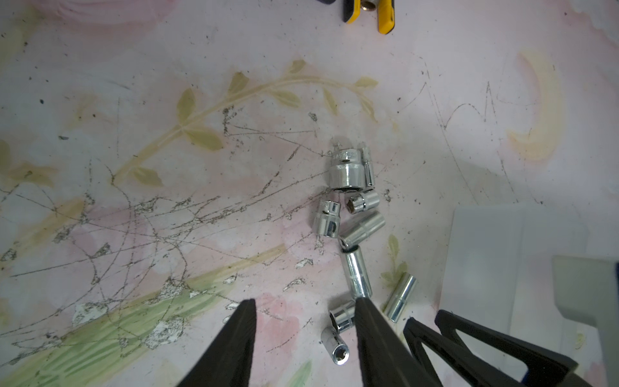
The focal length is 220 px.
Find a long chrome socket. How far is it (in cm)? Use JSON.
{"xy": [372, 222], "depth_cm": 21.1}
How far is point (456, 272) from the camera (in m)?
0.244
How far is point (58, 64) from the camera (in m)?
0.147
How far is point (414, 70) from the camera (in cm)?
24.6
